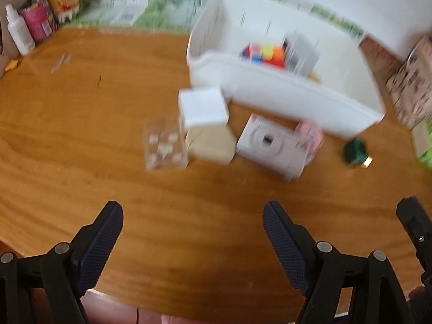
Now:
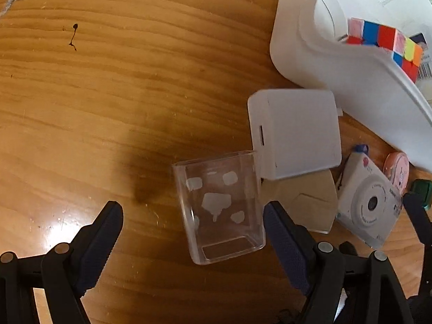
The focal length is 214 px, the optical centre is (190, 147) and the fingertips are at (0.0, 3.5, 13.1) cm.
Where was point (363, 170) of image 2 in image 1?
[253, 123]
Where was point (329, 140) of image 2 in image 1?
[217, 106]
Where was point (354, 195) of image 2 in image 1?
[250, 136]
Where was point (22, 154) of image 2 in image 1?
[66, 132]
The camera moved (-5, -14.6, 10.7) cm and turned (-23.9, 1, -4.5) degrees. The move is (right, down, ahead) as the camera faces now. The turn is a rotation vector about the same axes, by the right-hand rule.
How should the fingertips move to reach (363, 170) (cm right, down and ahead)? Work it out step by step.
In image 1: (253, 123)
Lens distortion: too large to triangulate
Estimated depth ≈ 12.2 cm
Right of the camera ≈ 13.1 cm
Down from the camera ≈ 1.7 cm
From the fingertips = (right, down, depth) - fingertips = (13.1, 1.7, 12.2) - (0.0, 3.5, 13.1) = (13.1, -1.8, -0.9) cm
Is that point where the fingertips would close? no
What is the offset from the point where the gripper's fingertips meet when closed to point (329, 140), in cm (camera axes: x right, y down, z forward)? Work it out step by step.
In image 1: (217, 106)
Lens distortion: large, but it has little effect on this depth
With the camera's turn undone = (217, 106) rotated by (23.9, -1, 4.5) degrees = (226, 2)
Parallax in y = 2 - 140 = -138 px
Pixels from centre = 2 - 147 = -145 px
Depth = (focal length · move down - pixels from centre · move ahead) / parallax = (214 · (-14.6) - (-145) · 10.7) / (-138) = (-3124.4 - (-1551.5)) / (-138) = -1572.9 / (-138) = 11.4 cm
Right of the camera ≈ 8.8 cm
Down from the camera ≈ -0.4 cm
From the fingertips = (right, down, depth) - fingertips = (8.8, -0.4, 11.4) - (0.0, 3.5, 13.1) = (8.8, -3.9, -1.7) cm
Is that point where the fingertips would close? no
